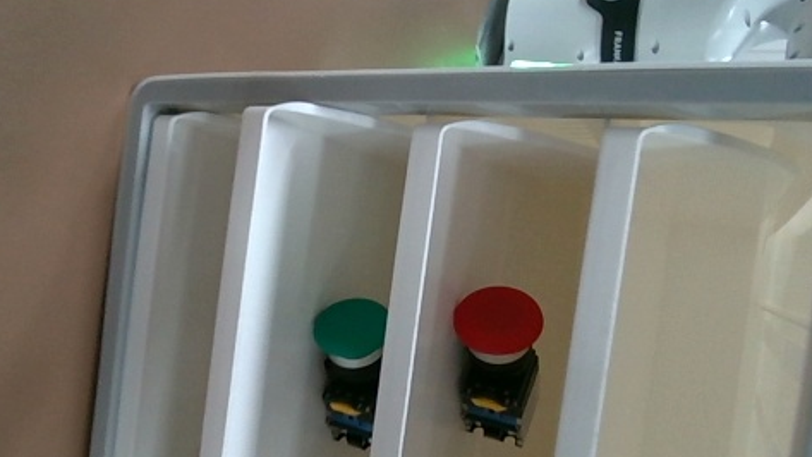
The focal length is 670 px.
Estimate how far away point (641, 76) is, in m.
0.206
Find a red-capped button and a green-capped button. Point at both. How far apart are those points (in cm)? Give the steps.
Red-capped button: at (498, 318), depth ≈ 28.9 cm
Green-capped button: at (349, 330), depth ≈ 31.5 cm
Gap in the image plane ≈ 6.5 cm
Depth gap = 31.5 - 28.9 = 2.6 cm
Distance = √(gap in the image plane² + depth gap²) = √(6.5² + 2.6²) = 7.0 cm
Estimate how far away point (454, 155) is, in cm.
25.6
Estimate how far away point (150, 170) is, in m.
0.310
